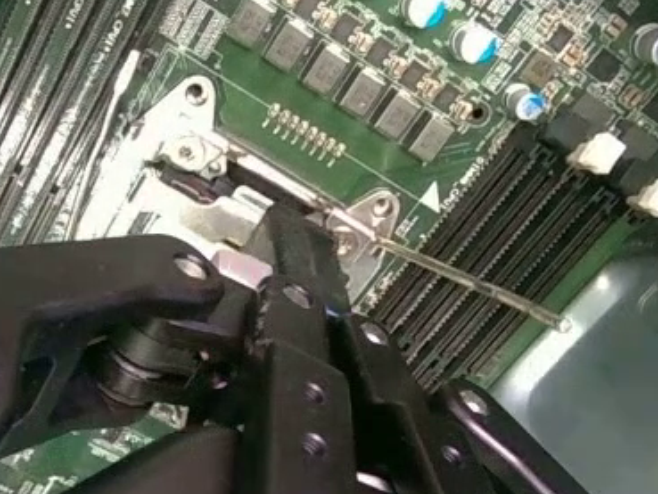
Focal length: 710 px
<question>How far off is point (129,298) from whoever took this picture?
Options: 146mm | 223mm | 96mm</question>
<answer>96mm</answer>
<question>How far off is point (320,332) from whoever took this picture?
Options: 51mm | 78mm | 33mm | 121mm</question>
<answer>121mm</answer>
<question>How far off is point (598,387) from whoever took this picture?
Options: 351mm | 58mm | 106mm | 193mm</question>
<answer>193mm</answer>
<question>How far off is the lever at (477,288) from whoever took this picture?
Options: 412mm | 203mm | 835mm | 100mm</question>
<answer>203mm</answer>
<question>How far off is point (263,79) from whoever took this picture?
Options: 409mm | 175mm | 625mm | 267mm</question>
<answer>175mm</answer>
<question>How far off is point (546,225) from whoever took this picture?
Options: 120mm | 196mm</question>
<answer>196mm</answer>
